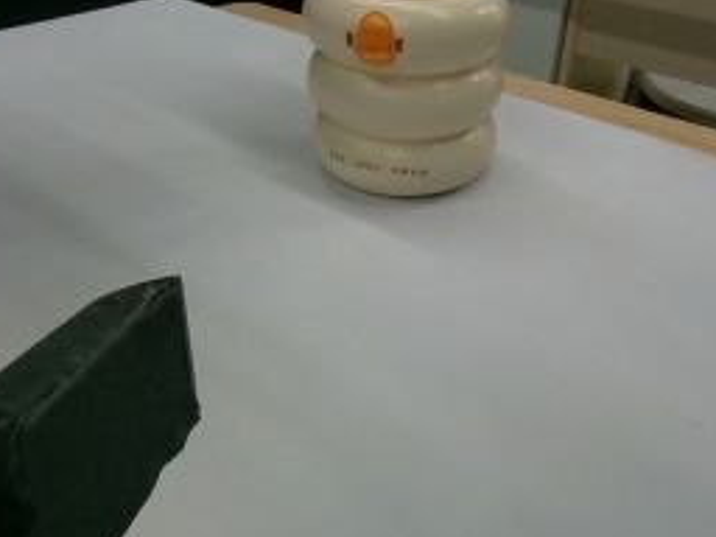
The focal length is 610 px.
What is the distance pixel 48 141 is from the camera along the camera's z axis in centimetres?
37.5

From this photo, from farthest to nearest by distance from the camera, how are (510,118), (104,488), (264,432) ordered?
(510,118), (264,432), (104,488)

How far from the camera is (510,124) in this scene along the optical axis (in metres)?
0.396

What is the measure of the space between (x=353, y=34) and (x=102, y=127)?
20.0 cm

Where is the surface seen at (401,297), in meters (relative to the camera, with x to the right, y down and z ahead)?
(0.019, 0.012, 0.258)

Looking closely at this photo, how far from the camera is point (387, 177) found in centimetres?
30.6

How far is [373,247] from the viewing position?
0.287m

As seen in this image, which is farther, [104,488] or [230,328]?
[230,328]

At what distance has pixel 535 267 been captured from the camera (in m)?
0.273

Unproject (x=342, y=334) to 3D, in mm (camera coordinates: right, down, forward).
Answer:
(-5, 26, 242)

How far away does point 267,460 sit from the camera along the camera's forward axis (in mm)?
197

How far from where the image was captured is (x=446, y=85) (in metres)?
0.282

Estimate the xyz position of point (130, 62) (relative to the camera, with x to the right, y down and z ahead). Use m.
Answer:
(-0.172, -0.157, 0.480)

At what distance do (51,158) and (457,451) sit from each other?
0.287 meters

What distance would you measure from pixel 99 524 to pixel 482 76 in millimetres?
267

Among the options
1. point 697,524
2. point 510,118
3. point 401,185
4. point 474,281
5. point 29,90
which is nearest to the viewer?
point 697,524

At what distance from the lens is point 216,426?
0.209m

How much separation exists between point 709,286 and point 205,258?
227 millimetres

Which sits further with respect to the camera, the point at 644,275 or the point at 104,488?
the point at 644,275

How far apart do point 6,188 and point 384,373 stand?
0.765ft

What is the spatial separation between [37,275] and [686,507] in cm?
26.5

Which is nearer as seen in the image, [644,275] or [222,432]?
[222,432]

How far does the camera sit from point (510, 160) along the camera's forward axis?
1.166ft
